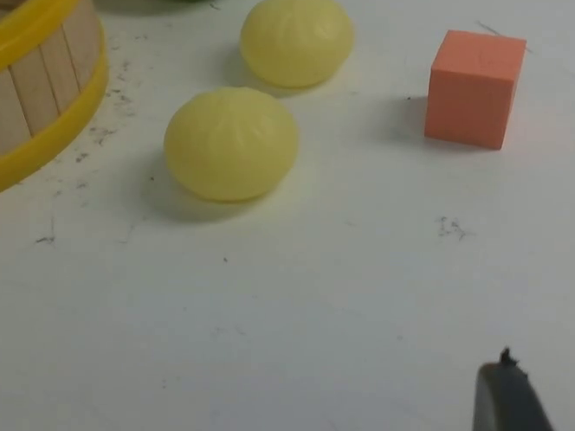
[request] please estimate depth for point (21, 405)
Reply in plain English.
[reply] 25.3 centimetres, roughly.
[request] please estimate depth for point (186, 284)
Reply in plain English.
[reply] 29.0 centimetres, roughly.
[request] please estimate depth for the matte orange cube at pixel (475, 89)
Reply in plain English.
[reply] 32.7 centimetres, roughly.
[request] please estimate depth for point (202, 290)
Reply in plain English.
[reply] 28.8 centimetres, roughly.
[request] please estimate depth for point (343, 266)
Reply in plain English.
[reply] 29.4 centimetres, roughly.
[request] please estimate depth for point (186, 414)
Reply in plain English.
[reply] 24.8 centimetres, roughly.
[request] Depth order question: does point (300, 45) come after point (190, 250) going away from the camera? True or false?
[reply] True.
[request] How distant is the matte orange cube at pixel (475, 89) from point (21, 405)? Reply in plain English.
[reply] About 21.3 centimetres.
